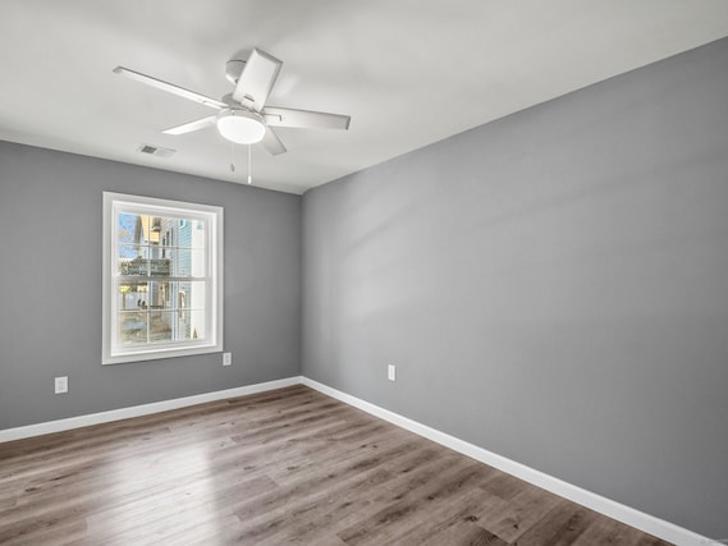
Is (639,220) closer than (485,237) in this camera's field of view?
Yes

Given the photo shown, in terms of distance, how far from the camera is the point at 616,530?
1976 millimetres

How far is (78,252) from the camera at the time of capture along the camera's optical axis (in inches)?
128

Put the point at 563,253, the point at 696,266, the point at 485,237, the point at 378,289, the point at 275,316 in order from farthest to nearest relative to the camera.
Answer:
the point at 275,316
the point at 378,289
the point at 485,237
the point at 563,253
the point at 696,266

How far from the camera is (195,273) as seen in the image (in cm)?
404

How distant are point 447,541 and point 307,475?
39.2 inches

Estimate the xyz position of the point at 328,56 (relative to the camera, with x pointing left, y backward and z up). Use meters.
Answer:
(0.19, -1.94, 1.11)

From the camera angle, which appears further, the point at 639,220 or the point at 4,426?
the point at 4,426

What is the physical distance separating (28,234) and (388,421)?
341 centimetres

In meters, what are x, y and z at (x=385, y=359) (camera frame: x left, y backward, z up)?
(-0.20, -3.53, -0.81)

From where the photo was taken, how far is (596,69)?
2.07 meters

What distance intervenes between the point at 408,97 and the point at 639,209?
144cm

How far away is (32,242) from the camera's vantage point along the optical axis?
10.0 ft

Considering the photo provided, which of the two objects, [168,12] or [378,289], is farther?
[378,289]

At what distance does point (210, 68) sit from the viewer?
79.4 inches

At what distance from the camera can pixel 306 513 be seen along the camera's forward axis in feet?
6.85

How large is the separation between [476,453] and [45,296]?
3648mm

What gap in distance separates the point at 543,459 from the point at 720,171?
71.9 inches

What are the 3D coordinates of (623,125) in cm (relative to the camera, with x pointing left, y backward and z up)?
(-142, -210, 81)

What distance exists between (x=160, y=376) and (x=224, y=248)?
143 centimetres

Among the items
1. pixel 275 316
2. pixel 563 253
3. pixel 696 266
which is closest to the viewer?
pixel 696 266

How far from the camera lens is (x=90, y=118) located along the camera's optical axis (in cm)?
262

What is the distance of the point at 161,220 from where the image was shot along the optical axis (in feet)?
12.6
